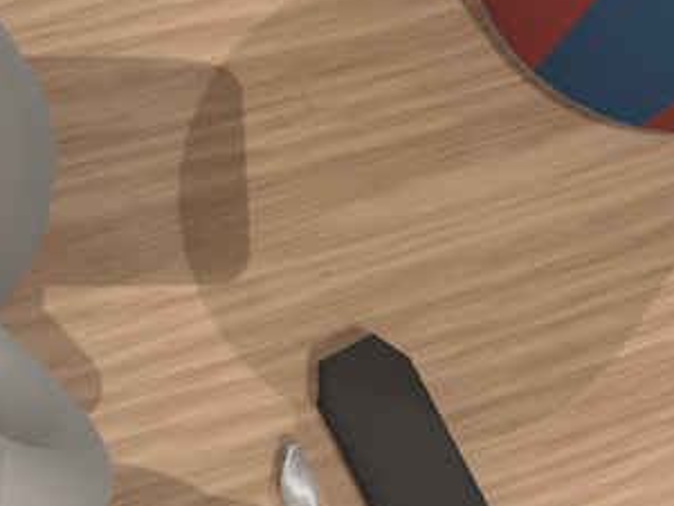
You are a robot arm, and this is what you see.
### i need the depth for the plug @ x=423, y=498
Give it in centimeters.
The depth is 11.6 cm.

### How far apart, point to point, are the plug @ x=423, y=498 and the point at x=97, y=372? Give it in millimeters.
54 mm or so.

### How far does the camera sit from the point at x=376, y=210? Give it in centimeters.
About 13.4 cm from the camera.

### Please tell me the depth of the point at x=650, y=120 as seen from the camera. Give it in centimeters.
Maybe 13.2 cm.

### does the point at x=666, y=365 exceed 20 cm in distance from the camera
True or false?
false

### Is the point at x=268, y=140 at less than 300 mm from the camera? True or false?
true

